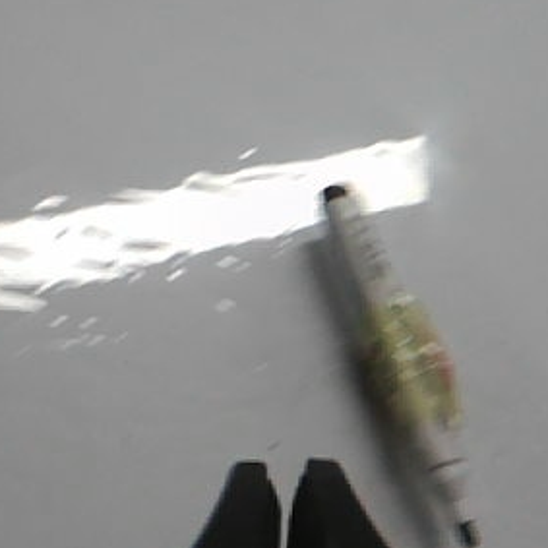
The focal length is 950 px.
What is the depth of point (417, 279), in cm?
34.5
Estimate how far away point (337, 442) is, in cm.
30.9
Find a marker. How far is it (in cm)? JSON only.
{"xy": [405, 355], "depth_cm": 30.8}
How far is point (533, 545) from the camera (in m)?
0.30
